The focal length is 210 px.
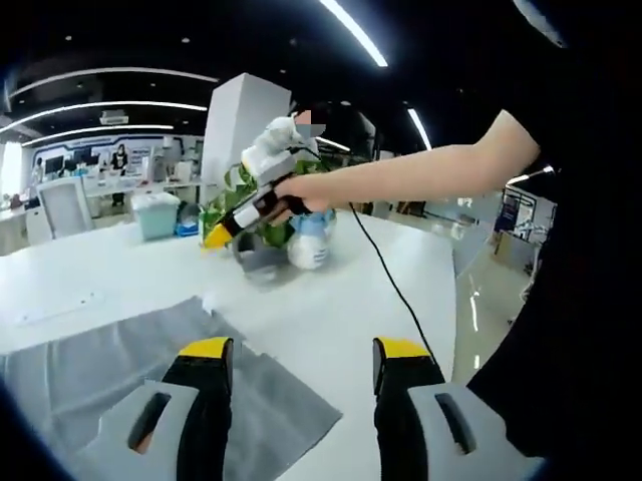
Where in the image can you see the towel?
(110,360)

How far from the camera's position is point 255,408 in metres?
0.188

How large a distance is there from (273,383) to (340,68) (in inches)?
137.37

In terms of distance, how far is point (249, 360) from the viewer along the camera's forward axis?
0.261 metres

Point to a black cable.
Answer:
(387,271)

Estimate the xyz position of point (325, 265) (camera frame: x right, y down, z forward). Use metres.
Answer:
(0.045, 0.063, 0.615)

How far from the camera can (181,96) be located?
10.016 ft

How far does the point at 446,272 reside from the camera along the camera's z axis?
2.239 feet

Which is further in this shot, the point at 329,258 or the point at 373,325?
the point at 329,258

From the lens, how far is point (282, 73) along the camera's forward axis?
259.2 centimetres

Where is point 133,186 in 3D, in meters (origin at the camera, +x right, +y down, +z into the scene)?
(-2.125, -0.681, 1.842)

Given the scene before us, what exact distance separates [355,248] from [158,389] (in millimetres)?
786

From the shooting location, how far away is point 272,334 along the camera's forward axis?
0.323 m

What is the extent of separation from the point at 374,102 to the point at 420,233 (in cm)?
320.8

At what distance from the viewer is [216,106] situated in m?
2.932

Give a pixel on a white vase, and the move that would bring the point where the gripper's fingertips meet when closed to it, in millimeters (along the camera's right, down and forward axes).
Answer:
(309, 241), offset (1, -56, 423)

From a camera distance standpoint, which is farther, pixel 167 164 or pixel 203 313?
pixel 167 164

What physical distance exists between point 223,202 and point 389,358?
603mm

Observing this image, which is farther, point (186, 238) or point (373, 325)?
point (186, 238)

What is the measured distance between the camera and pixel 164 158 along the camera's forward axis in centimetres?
260.5
